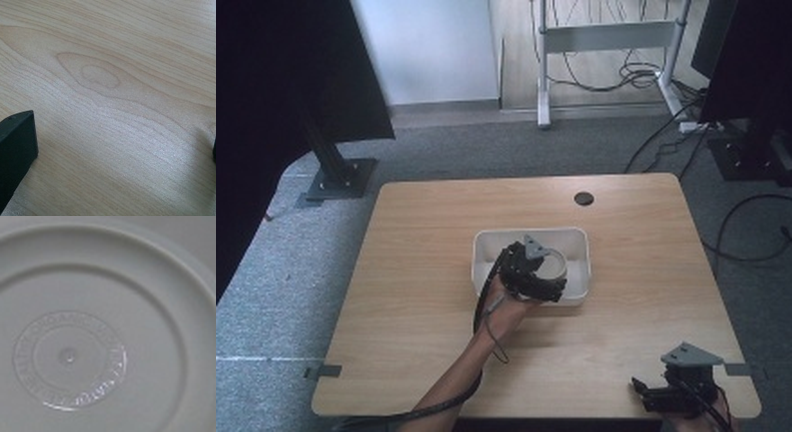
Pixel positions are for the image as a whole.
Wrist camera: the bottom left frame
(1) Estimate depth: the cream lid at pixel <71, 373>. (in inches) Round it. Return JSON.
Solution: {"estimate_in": 4}
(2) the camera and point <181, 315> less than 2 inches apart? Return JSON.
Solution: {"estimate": false}
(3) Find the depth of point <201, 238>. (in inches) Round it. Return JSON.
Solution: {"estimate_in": 6}
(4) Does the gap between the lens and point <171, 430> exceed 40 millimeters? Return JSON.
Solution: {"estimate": true}
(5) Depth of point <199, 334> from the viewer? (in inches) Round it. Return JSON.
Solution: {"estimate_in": 4}
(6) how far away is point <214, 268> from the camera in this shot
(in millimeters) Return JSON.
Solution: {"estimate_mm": 161}
